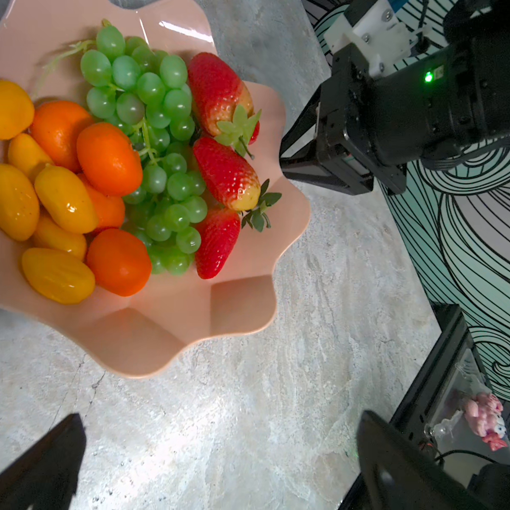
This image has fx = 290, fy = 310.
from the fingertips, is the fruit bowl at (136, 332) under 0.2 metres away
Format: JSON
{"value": true}
